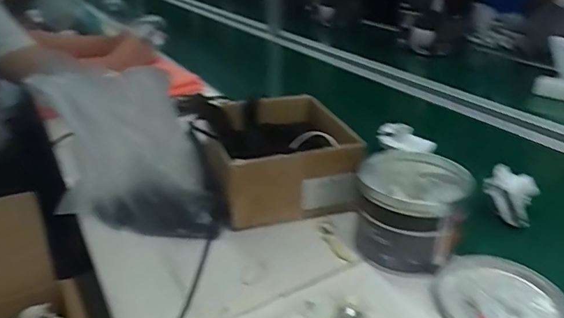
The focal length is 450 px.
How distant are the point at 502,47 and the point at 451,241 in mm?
1231

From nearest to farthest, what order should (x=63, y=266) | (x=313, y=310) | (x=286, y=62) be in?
(x=313, y=310) < (x=63, y=266) < (x=286, y=62)

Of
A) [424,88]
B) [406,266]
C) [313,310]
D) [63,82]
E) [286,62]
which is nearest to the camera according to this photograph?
[313,310]

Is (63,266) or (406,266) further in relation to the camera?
(63,266)

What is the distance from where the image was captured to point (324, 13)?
1835 millimetres

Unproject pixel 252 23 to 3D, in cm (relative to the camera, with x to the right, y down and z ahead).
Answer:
(-11.3, -52.7, 175.7)

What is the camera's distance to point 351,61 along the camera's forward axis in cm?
154.7

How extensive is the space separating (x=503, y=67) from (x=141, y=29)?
1.182 m

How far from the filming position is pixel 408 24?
1.429 m

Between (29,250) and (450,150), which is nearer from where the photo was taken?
(29,250)

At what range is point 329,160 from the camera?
1.937 feet

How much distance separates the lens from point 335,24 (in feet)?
6.047

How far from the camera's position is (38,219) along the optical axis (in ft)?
2.017

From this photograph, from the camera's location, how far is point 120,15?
7.170ft

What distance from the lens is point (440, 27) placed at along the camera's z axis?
1.354 metres

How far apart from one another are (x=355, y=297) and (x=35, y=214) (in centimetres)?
44.1

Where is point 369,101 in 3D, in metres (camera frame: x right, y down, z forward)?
(0.309, -0.200, 1.588)

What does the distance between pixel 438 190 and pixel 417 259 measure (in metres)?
0.117

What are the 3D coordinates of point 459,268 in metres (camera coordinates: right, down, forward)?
(0.201, 0.123, 0.512)

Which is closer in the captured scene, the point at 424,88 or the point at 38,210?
the point at 38,210

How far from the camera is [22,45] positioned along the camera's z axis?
0.913 meters

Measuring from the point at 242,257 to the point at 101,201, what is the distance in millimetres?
227

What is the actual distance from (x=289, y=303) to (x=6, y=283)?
42.0 cm
